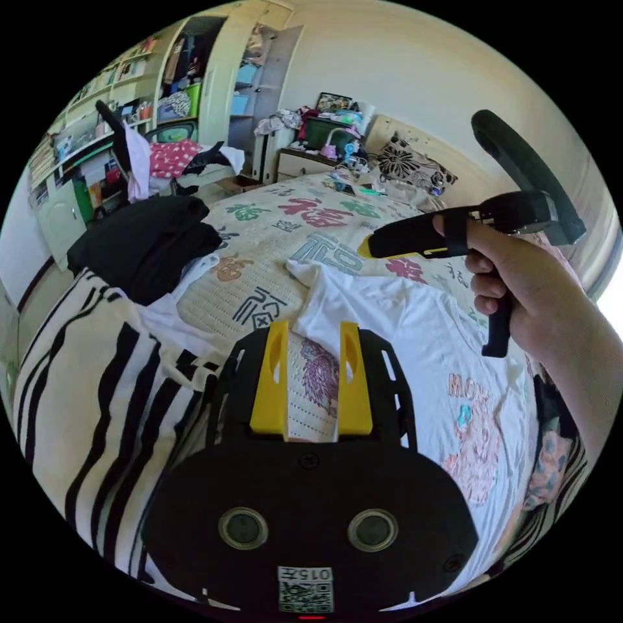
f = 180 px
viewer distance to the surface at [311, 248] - 0.37 meters
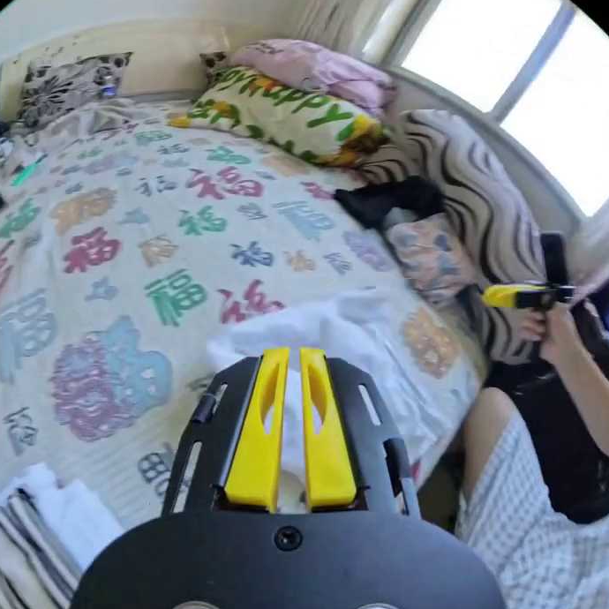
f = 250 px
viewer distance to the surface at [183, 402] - 0.32 meters
